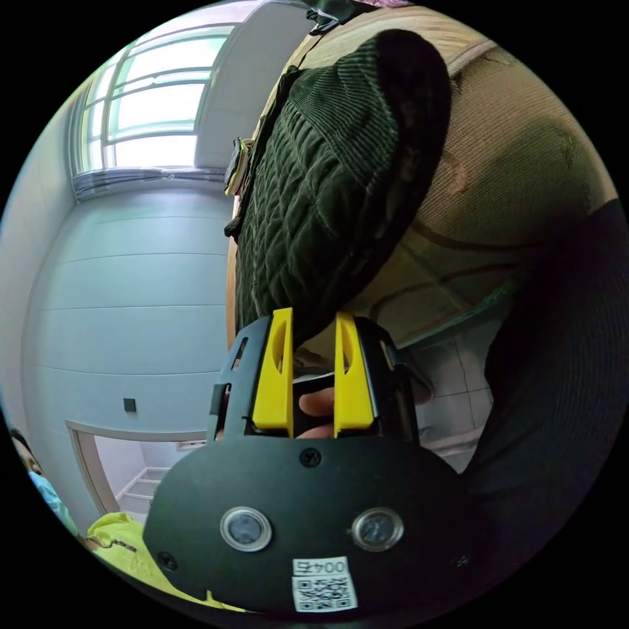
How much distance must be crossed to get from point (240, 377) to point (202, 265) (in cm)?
162.5

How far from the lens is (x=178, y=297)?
1154mm

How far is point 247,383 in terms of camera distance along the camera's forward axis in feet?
0.24

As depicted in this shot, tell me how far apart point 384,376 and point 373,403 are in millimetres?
14

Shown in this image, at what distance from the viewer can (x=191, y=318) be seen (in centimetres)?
116.0

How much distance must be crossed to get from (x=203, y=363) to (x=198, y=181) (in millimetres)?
1880

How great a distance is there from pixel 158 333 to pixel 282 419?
146.8cm

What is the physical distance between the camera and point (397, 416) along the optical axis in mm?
61

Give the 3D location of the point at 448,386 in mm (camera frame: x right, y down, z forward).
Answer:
(452, 222, 511)

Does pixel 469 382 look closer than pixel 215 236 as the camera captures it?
Yes

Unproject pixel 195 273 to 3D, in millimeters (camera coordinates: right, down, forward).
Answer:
(-988, -388, 1270)

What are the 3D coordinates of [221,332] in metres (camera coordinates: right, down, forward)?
(-0.701, 0.081, 1.239)

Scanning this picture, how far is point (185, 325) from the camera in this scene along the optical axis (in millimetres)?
1126

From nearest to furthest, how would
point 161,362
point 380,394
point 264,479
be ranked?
point 264,479
point 380,394
point 161,362

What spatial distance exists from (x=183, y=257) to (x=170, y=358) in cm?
84.4

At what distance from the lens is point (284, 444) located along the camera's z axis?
1.90 inches

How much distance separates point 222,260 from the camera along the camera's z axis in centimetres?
141.5

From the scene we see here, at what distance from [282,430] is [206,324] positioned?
54.92 inches

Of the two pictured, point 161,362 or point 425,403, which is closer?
point 425,403

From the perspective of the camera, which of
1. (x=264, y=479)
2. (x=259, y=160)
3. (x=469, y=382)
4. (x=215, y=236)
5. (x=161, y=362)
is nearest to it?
(x=264, y=479)

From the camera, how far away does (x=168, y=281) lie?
3.748 feet

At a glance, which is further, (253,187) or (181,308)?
(181,308)

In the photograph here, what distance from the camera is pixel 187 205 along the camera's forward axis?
1390 mm
